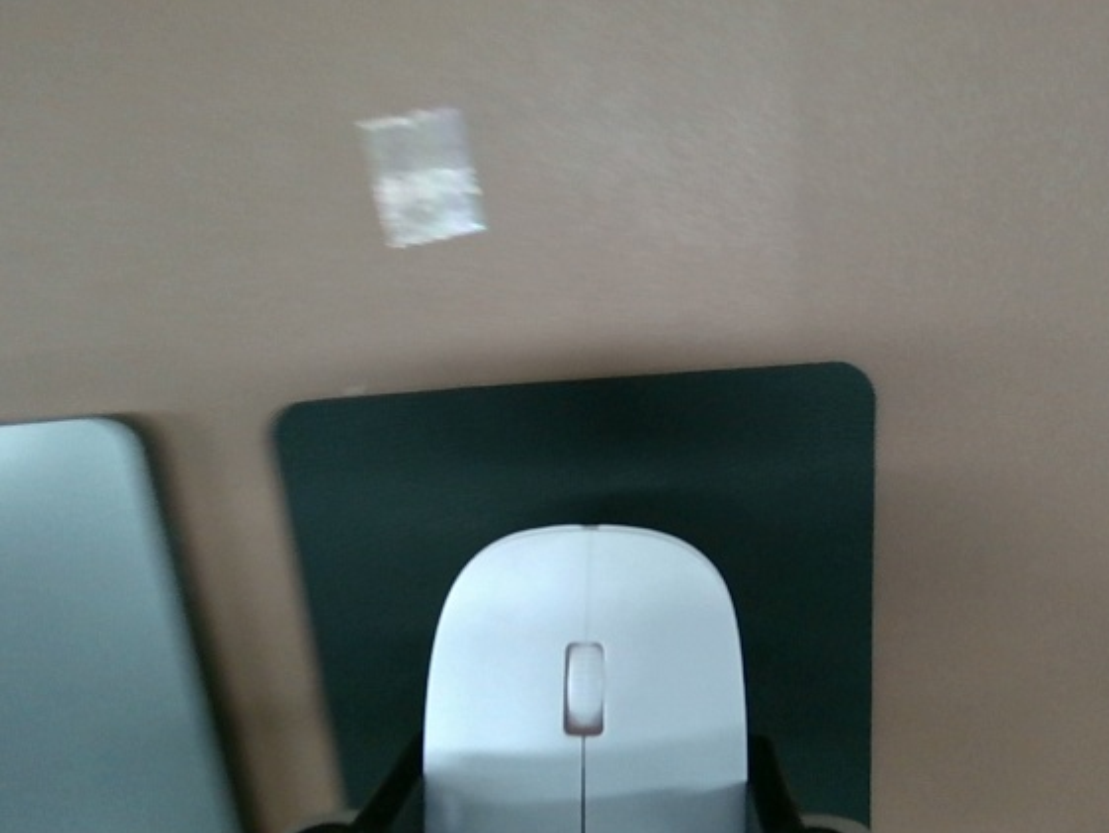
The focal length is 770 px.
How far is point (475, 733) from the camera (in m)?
0.14
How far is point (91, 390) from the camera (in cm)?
20.0
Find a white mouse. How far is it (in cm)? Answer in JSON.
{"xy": [586, 725], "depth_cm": 13.5}
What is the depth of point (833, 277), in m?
0.20
